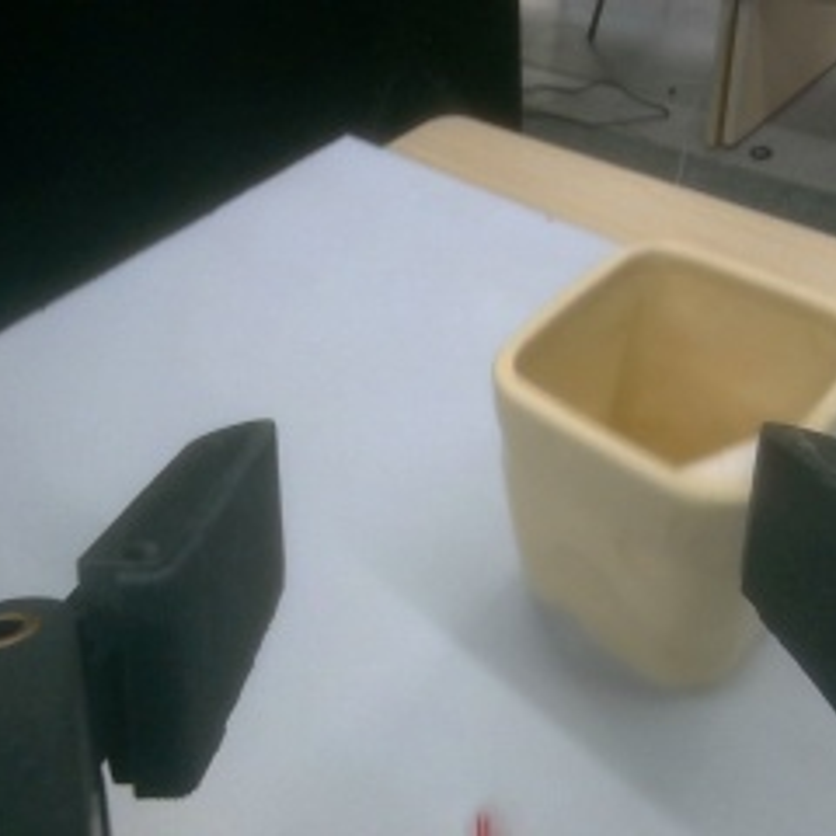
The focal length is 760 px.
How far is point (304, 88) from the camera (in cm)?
114.9
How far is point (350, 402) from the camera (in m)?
0.369
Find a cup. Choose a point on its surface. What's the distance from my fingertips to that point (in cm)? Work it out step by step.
Where the fingertips would meet: pixel (504, 462), depth ~ 11.2 cm
Cup: pixel (684, 350), depth ~ 25.2 cm
Forward = object depth - fingertip depth = 25.2 - 11.2 = 14.0 cm
Right of the fingertips ~ 7.1 cm
Down from the fingertips ~ -2.9 cm
Distance = sqrt(forward**2 + right**2 + down**2) = sqrt(14.0**2 + 7.1**2 + (-2.9)**2) = 16.0 cm
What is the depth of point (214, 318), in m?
0.430
